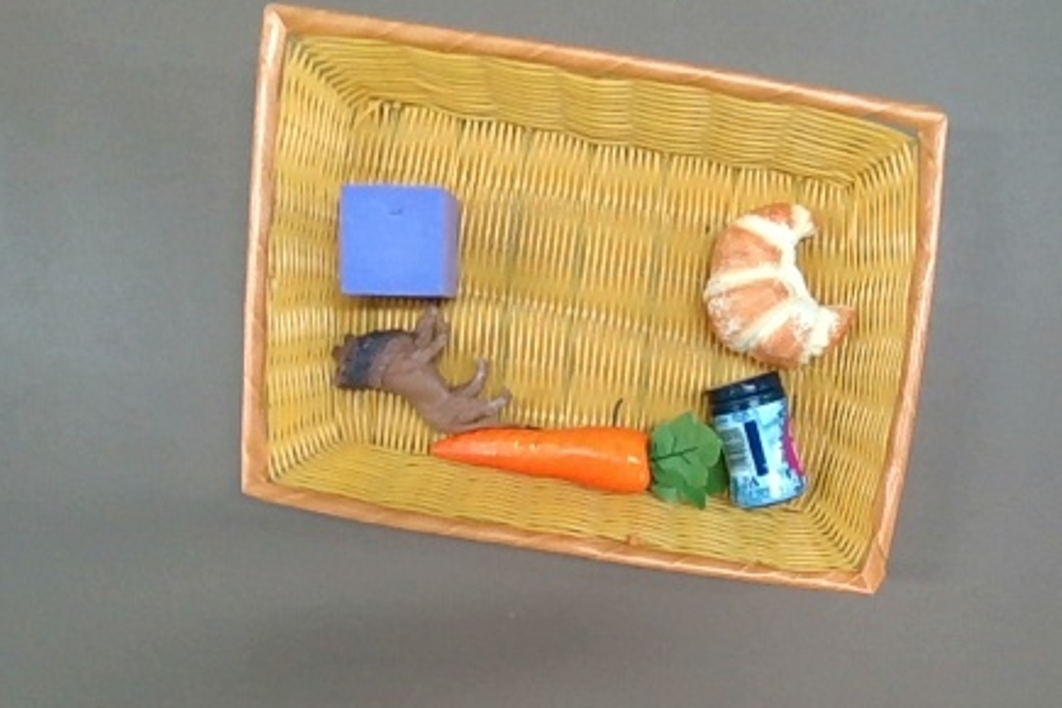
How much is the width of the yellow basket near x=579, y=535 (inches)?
I'd put it at 15.5 in.
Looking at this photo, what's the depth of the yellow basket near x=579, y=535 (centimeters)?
Estimated at 57.4 cm.
